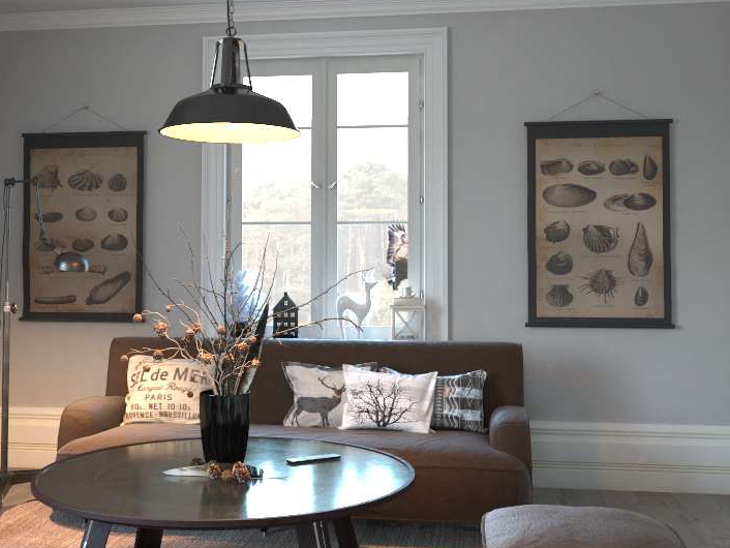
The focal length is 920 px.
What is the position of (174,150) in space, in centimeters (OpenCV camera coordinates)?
(-114, -73, 539)

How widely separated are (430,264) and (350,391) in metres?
1.12

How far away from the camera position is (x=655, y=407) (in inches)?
199

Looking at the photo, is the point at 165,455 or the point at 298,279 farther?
the point at 298,279

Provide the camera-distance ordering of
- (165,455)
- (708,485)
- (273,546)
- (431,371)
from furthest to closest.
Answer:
(708,485) > (431,371) > (273,546) > (165,455)

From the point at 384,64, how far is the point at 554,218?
1.32m

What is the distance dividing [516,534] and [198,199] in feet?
10.7

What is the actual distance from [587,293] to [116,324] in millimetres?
2732

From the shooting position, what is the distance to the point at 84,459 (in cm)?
337

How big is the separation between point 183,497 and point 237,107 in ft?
4.11

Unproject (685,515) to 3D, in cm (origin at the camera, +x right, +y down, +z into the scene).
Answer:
(155, 117, 455)

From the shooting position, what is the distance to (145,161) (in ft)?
17.8

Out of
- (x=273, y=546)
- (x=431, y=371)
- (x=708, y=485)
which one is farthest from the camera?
(x=708, y=485)

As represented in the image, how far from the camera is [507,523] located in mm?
2810

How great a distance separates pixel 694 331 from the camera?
198 inches

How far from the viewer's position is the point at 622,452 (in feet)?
16.6

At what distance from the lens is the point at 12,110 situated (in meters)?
5.52

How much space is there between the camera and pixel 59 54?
5.48 meters

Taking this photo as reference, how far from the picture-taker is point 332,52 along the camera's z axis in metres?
5.26

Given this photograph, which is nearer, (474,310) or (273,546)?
(273,546)

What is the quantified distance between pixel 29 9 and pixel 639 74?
11.7 ft

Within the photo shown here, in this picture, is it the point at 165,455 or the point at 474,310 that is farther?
the point at 474,310

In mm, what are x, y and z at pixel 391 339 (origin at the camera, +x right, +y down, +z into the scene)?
(147, 369, 5212)
